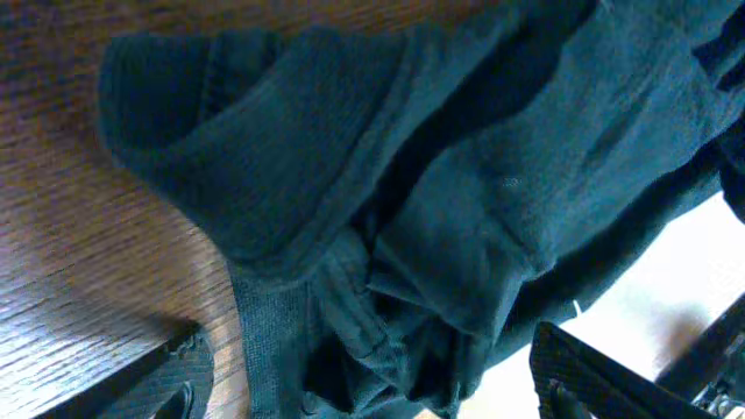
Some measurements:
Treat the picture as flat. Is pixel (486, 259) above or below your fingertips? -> Above.
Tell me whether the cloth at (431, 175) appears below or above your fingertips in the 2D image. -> Above.
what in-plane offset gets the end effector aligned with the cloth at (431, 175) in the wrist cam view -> Right: 1.3cm, then up: 4.3cm.
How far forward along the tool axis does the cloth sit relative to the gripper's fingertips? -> 0.6cm.
